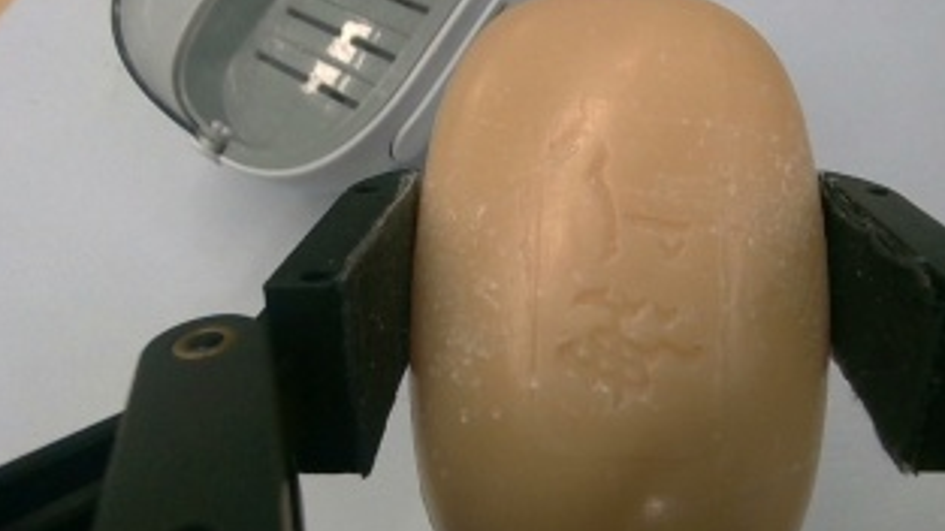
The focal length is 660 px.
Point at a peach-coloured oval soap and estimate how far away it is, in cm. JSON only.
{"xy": [620, 260], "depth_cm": 8.2}
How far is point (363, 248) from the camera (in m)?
0.079
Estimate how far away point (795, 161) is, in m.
0.094
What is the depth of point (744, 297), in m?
0.083
